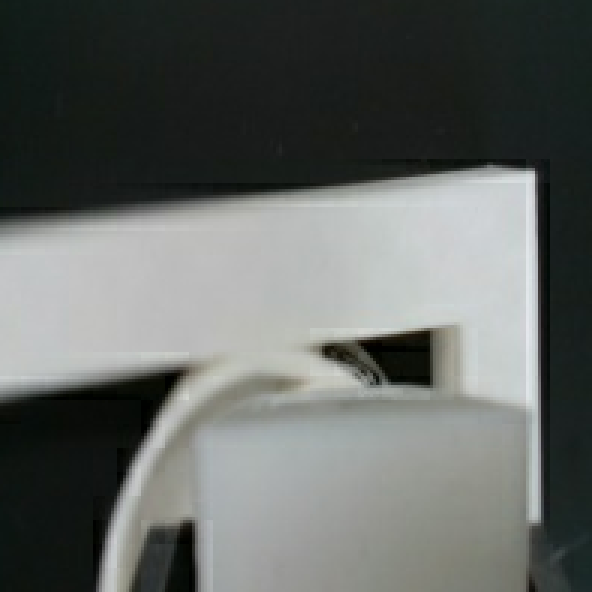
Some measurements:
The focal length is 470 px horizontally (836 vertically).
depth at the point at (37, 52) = 0.143 m
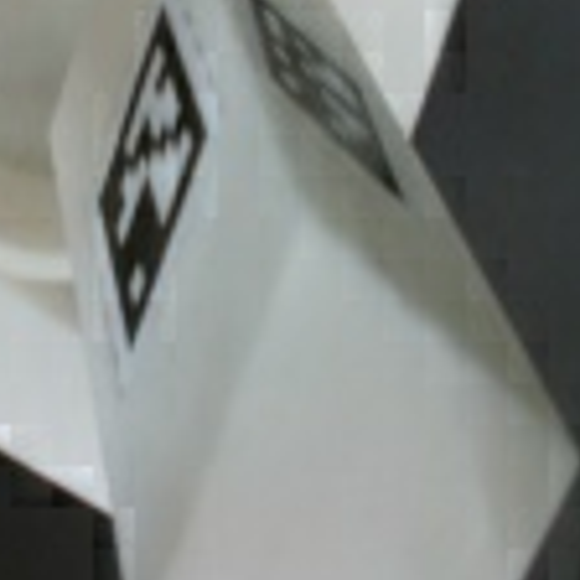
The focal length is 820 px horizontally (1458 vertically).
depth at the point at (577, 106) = 0.186 m
